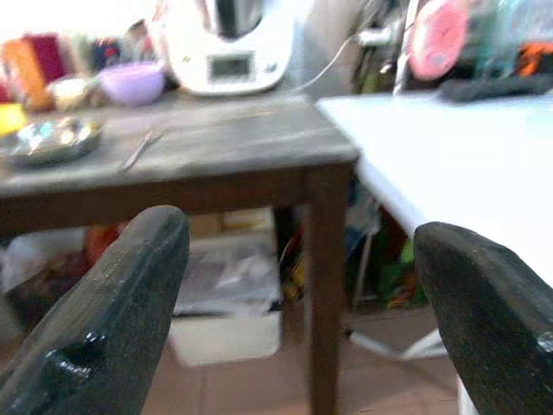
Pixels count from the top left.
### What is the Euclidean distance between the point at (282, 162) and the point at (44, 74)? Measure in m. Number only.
0.828

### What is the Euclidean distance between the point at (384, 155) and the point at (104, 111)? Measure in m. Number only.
0.628

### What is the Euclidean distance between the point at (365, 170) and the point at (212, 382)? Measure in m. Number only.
0.770

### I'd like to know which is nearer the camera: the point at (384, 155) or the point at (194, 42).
point at (384, 155)

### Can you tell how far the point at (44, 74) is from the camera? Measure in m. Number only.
0.924

